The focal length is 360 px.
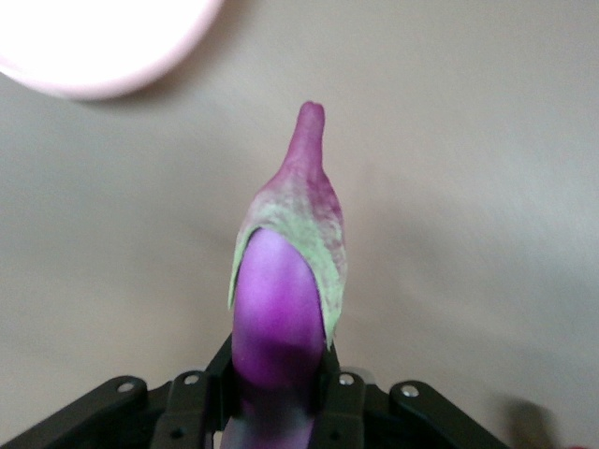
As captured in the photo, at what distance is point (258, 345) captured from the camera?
10.8 centimetres

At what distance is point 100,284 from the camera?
25.6 centimetres

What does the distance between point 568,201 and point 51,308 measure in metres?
0.35

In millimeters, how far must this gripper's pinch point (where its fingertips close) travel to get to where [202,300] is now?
102

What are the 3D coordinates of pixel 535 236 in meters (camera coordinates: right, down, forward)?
(0.136, 0.004, 0.210)

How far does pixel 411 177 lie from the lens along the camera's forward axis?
0.21 meters

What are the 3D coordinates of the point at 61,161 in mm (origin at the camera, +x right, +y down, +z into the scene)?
(-162, -45, 241)

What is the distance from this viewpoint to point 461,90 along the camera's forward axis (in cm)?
20.1

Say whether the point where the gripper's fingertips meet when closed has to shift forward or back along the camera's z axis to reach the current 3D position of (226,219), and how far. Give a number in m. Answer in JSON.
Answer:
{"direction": "forward", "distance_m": 0.069}

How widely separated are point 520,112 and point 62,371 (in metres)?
0.36

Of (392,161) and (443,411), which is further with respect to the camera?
(392,161)

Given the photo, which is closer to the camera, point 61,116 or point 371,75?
point 371,75

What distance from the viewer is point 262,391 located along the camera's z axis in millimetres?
112

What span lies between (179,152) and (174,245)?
2.41 inches

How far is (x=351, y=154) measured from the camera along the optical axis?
0.22 metres

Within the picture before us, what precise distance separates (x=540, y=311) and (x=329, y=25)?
210 millimetres

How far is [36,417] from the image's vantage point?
286 millimetres

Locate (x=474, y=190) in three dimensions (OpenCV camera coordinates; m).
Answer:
(0.100, -0.022, 0.210)

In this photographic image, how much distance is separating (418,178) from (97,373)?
26.9 centimetres

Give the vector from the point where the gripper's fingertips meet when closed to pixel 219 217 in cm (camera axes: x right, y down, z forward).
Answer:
(-4.3, -6.9, 7.0)

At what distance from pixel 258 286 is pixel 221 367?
0.04 metres

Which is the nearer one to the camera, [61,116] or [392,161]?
[392,161]

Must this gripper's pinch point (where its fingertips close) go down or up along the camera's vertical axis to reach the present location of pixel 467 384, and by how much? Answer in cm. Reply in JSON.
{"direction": "down", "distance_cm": 3.9}

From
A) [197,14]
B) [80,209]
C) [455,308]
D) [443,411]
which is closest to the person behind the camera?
[443,411]

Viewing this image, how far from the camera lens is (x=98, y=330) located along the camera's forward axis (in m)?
0.26

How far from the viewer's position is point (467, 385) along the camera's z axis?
0.765 feet

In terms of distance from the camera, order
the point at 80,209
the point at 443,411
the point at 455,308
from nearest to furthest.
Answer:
the point at 443,411
the point at 455,308
the point at 80,209
